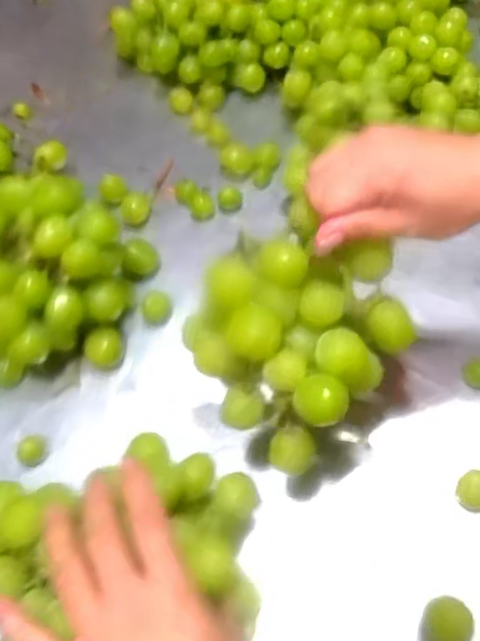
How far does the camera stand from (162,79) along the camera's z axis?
0.706 meters

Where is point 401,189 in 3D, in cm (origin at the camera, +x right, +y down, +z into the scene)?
(8.4, -6.9, 32.8)

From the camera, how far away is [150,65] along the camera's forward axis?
69.8cm

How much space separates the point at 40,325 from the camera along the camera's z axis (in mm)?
466

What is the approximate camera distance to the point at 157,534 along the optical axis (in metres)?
0.363

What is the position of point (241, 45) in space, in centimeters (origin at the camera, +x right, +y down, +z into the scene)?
(0.2, -27.1, 61.3)

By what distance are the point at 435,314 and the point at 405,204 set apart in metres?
0.180

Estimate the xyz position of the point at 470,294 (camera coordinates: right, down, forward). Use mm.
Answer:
(179, -22, 497)

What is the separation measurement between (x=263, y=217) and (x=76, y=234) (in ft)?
0.566

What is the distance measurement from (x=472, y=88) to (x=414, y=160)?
0.244m

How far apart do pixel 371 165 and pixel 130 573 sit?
238 mm

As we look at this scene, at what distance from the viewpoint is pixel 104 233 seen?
45.8 cm

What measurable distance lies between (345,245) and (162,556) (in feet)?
0.607

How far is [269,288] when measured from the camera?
0.348 metres

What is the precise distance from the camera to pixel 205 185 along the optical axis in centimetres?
64.3

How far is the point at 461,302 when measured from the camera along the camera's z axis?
1.627 feet

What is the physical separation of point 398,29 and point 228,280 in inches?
14.15

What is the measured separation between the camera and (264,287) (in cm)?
34.7
